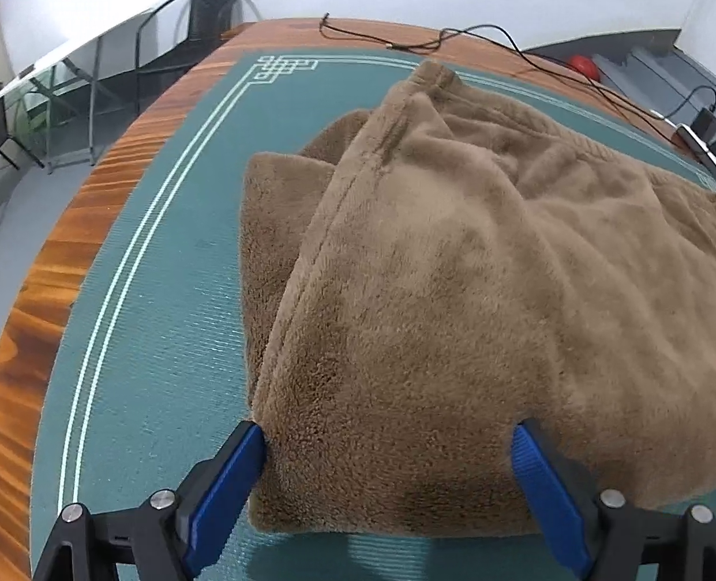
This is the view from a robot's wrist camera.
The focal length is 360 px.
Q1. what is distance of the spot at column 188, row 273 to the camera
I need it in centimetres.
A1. It's about 18.1cm away.

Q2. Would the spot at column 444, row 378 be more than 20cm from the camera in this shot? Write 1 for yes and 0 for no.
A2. 0

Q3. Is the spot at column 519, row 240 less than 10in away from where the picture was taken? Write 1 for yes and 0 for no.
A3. 1

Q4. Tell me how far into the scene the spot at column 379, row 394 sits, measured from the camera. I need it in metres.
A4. About 0.117m.

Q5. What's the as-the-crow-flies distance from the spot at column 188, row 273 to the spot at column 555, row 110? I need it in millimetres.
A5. My estimate is 410mm.

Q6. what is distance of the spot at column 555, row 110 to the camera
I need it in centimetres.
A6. I'd estimate 32.9cm.

